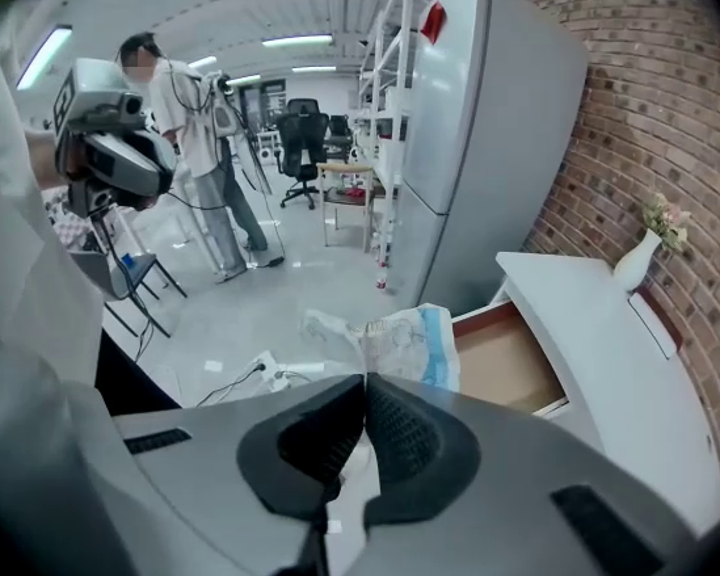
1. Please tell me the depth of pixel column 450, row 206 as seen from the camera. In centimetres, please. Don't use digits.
Seventy-six centimetres
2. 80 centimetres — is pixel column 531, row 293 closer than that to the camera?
Yes
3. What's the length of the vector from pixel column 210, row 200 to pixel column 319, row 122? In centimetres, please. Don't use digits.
One hundred fifty-nine centimetres
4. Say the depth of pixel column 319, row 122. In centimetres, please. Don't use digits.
One hundred eighty-seven centimetres
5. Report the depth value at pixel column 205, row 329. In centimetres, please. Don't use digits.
One hundred twenty centimetres
